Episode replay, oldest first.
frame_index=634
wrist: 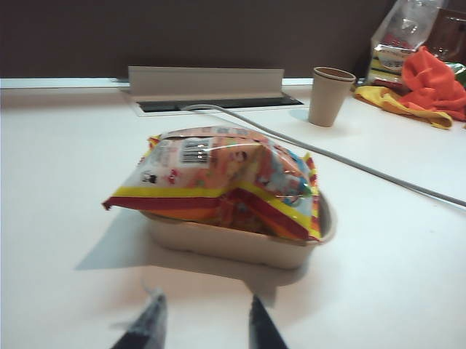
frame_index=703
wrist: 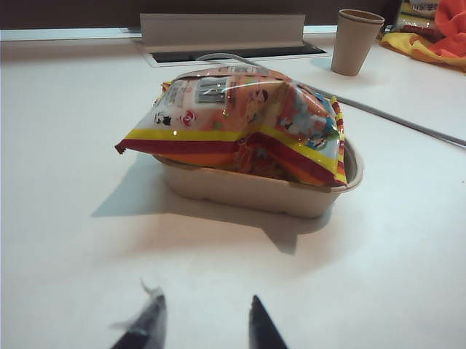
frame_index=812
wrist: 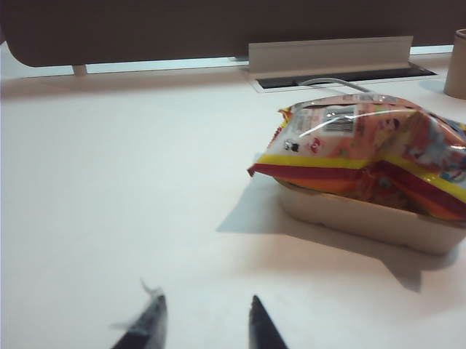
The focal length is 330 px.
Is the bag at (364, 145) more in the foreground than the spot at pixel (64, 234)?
yep
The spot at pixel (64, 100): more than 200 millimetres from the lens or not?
yep
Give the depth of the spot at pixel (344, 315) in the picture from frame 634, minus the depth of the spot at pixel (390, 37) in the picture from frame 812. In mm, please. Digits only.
-421
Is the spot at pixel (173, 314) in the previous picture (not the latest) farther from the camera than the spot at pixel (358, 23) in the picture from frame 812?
nope
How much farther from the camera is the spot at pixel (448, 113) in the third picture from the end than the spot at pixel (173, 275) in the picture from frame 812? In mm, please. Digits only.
574
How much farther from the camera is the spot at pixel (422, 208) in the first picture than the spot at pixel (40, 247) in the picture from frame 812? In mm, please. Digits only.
165
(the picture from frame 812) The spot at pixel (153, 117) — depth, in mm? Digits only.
487
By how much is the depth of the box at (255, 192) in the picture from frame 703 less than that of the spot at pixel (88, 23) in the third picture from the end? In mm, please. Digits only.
307
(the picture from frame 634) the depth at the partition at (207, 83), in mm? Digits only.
714
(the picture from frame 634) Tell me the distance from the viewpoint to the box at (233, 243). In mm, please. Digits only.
282
